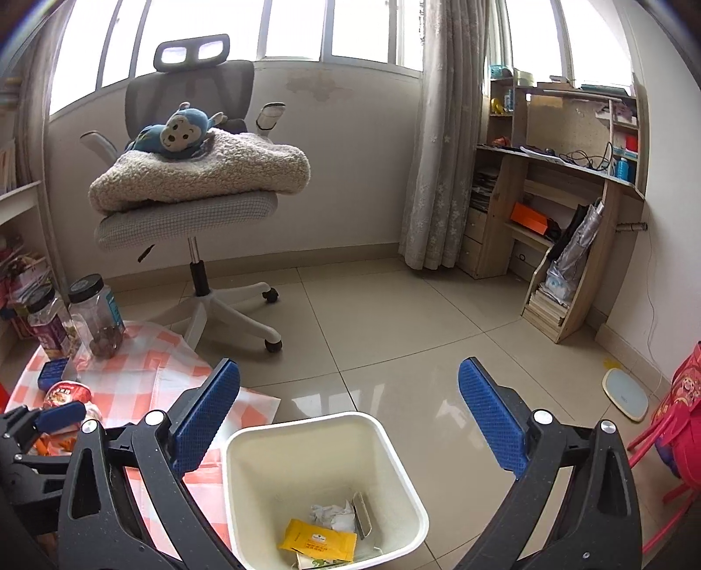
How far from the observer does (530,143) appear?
46.72 inches

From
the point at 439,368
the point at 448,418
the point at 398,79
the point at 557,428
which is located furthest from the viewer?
the point at 398,79

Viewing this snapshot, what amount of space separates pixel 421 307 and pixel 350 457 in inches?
32.29

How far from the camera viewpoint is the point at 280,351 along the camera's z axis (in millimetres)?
851

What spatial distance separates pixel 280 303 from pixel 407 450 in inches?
30.22

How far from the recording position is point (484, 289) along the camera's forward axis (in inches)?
50.91

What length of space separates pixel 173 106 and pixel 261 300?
35.61 inches

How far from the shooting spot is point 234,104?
750 millimetres

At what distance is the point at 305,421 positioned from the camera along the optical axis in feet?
1.13

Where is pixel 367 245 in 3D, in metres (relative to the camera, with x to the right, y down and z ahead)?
(0.093, -0.232, 1.501)

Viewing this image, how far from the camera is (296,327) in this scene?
972 mm

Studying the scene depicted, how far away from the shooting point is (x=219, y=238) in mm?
1221

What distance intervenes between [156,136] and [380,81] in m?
1.12

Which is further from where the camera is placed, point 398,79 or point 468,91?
point 398,79

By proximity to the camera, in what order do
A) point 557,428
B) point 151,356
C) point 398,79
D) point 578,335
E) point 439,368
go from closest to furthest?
point 557,428 → point 151,356 → point 439,368 → point 578,335 → point 398,79

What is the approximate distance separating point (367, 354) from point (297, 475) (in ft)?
1.68

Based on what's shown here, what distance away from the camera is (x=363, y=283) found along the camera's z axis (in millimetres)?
1282

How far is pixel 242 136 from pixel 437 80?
91.0cm

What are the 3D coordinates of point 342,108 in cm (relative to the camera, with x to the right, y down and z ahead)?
(-3.9, -87.0, 111.4)

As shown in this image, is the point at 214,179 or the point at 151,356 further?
the point at 214,179

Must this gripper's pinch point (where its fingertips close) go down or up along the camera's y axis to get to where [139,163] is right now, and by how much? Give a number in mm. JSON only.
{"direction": "up", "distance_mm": 307}

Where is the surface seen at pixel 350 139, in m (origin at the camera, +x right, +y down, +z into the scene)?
(0.000, -0.730, 1.203)

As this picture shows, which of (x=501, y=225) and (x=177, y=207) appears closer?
(x=177, y=207)

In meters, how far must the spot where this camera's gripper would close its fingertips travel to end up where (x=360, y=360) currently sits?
0.74

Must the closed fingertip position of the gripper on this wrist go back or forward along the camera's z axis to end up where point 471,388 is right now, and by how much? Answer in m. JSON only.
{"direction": "back", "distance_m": 0.033}

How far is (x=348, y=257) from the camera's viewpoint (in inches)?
58.66

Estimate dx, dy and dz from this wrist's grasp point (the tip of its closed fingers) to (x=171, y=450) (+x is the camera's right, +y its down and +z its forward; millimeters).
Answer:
(-56, 13, -72)
